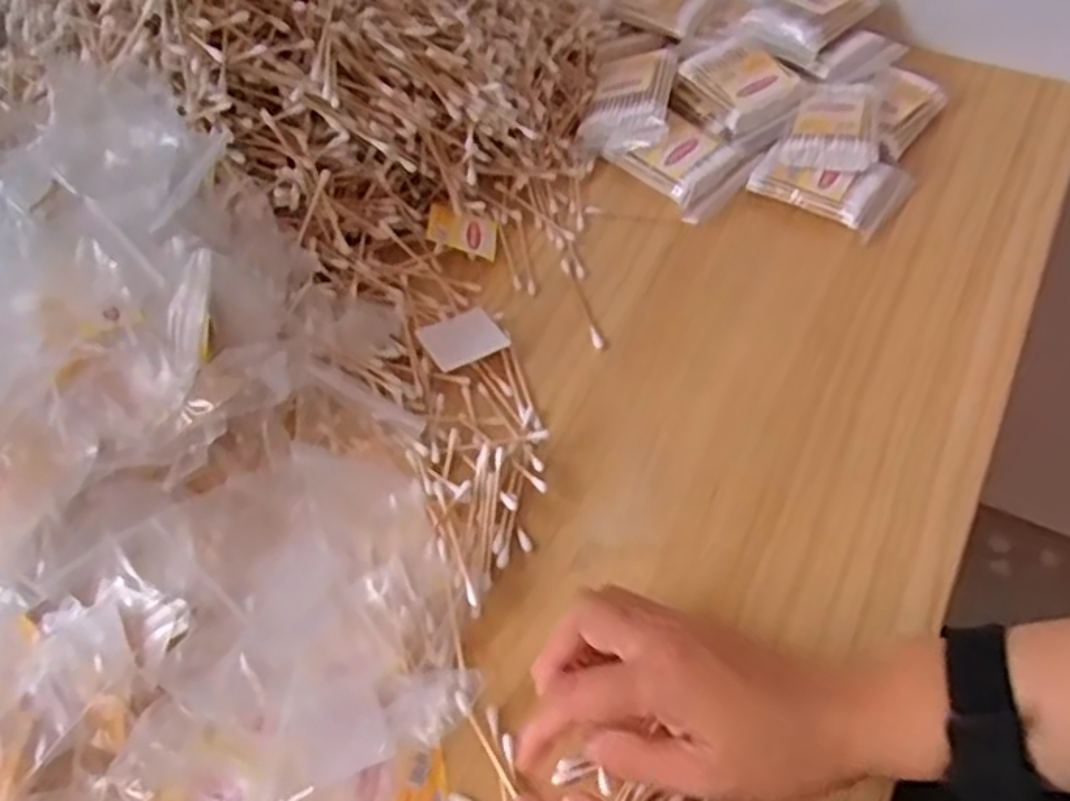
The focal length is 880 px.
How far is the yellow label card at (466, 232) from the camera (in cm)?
55.1
